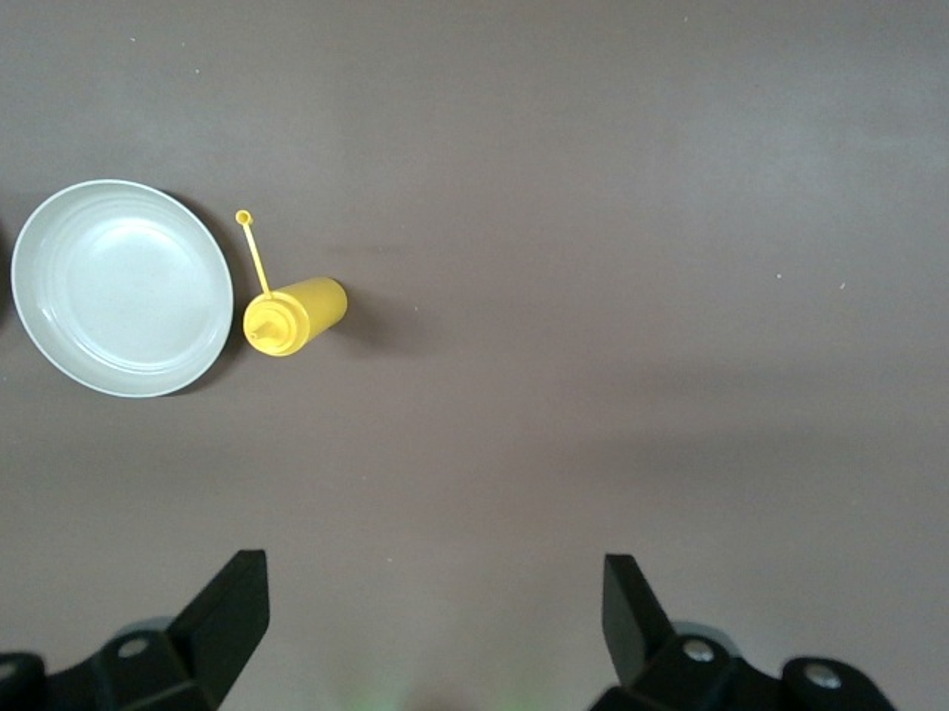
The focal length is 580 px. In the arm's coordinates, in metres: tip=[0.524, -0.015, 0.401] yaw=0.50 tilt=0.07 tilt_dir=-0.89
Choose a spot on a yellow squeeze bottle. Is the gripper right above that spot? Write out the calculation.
Yellow squeeze bottle: at (285, 317)
Going straight down, the gripper lands at: (457, 343)
Gap right in the picture ≈ -0.120 m
Gap up in the picture ≈ 0.043 m
Picture right, in the arm's axes = (cos(yaw), sin(yaw)) = (cos(0.50), sin(0.50)) = (0.878, 0.479)
Picture up, in the arm's axes = (-sin(yaw), cos(yaw)) = (-0.479, 0.878)
Move = gap right · picture right + gap up · picture up = -0.120 · (0.878, 0.479) + 0.043 · (-0.479, 0.878) = (-0.126, -0.020) m
New position = tip + move = (0.524, -0.015) + (-0.126, -0.020) = (0.398, -0.035) m
Length of the move = √((-0.126)² + (-0.020)²) = 0.128 m
Lined up (within 0.02 m)? 0.128 ≥ 0.02, so no
